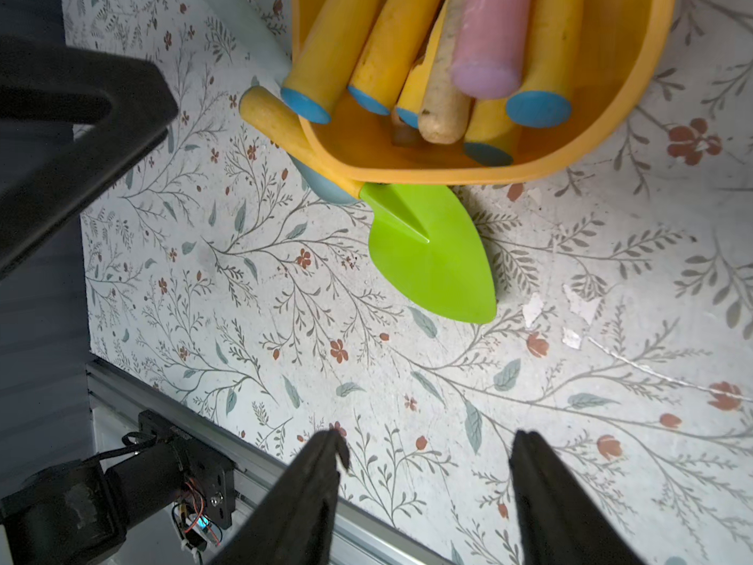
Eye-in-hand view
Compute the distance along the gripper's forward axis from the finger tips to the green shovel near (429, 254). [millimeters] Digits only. 140
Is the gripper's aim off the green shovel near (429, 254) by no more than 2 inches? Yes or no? Yes.
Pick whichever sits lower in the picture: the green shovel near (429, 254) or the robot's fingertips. The robot's fingertips.
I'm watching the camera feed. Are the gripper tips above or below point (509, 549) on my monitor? Above.
